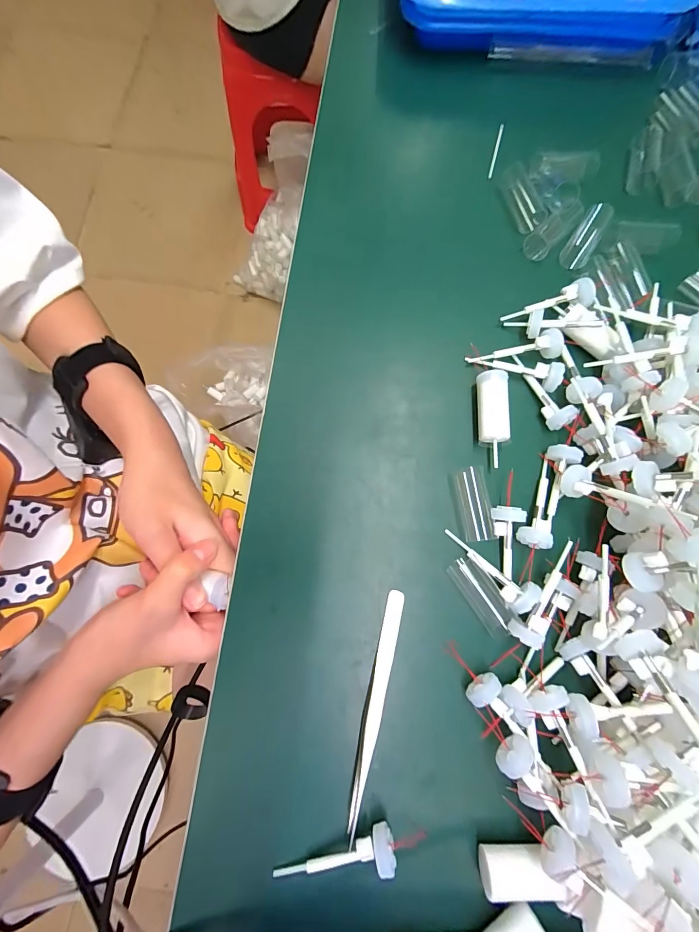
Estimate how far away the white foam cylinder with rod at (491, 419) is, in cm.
25.1
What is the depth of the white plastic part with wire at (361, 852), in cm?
19.5
